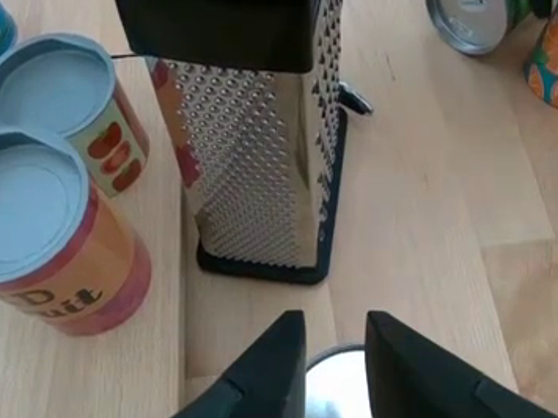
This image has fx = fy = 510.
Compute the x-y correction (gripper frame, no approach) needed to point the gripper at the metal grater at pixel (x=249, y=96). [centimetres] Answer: left: 2.5 cm, then up: 4.6 cm
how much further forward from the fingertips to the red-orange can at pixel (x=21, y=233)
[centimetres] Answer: 8.1 cm
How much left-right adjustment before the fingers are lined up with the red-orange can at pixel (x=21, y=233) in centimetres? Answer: left: 11.1 cm
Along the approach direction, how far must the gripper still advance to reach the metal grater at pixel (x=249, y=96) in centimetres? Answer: 7.6 cm
